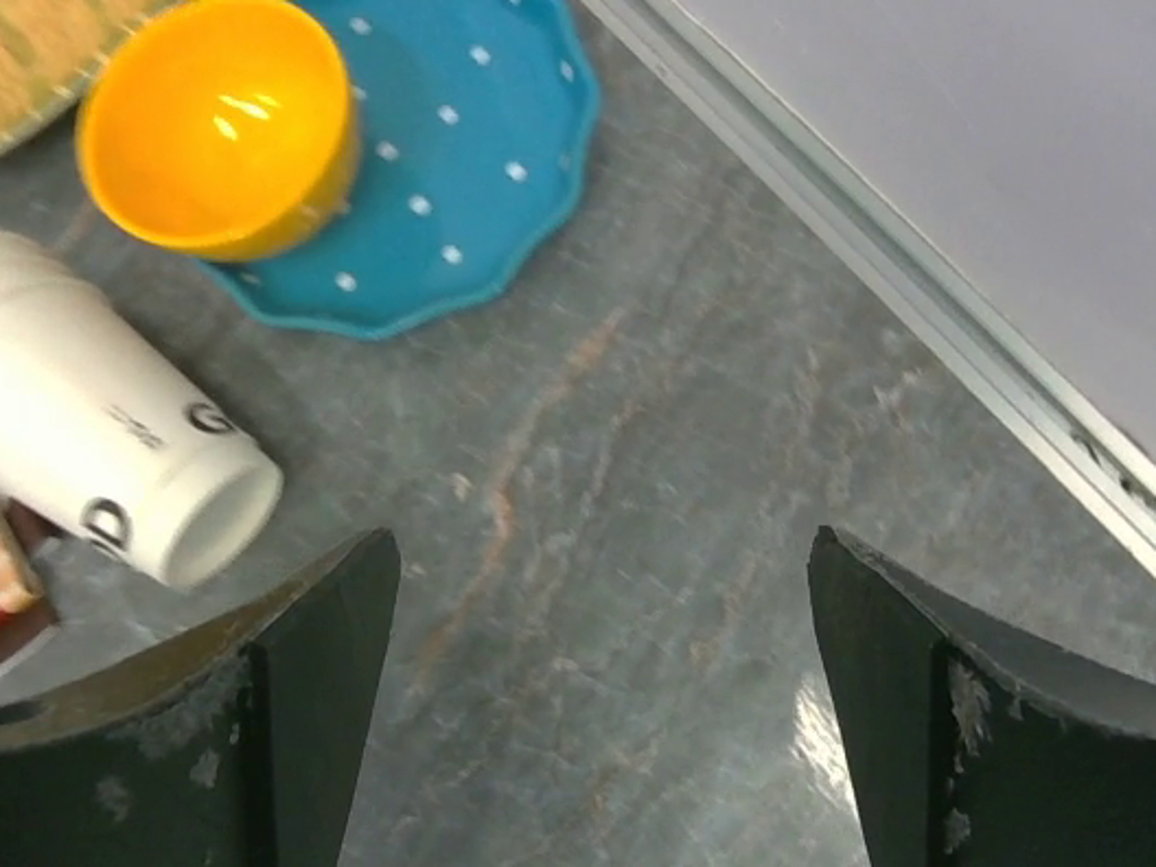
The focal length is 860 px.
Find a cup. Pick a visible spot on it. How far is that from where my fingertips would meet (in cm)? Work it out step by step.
Where the fingertips would meet: pixel (602, 550), depth: about 14.9 cm
Cup: pixel (44, 397), depth: about 30.6 cm
Ahead = object depth - fingertip depth = 30.6 - 14.9 = 15.7 cm
Right of the fingertips: about -20.3 cm
Down from the fingertips: about -3.3 cm
Distance = sqrt(ahead^2 + right^2 + down^2) = sqrt(15.7^2 + (-20.3)^2 + (-3.3)^2) = 25.9 cm
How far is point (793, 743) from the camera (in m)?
0.32
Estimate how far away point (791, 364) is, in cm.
35.2
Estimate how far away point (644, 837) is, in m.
0.32
